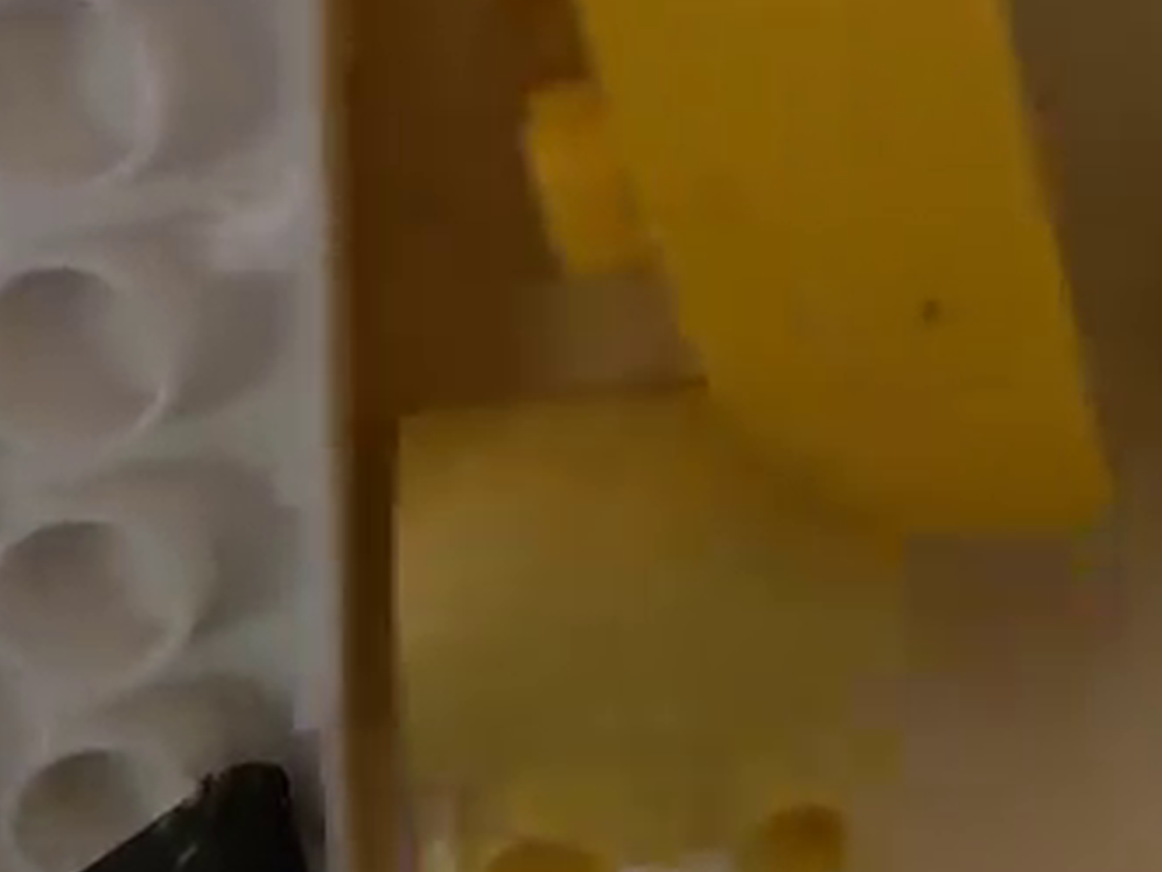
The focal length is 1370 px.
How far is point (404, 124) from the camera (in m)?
0.097
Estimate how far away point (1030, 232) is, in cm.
7.4
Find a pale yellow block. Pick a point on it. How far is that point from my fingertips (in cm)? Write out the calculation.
Where the fingertips would meet: pixel (772, 845), depth ≈ 9.5 cm
Pale yellow block: pixel (645, 625), depth ≈ 8.8 cm
Ahead = object depth - fingertip depth = 8.8 - 9.5 = -0.7 cm
Right of the fingertips ≈ -0.8 cm
Down from the fingertips ≈ -1.7 cm
Distance = √(ahead² + right² + down²) = √((-0.7)² + (-0.8)² + (-1.7)²) = 2.0 cm
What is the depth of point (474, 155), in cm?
9.9
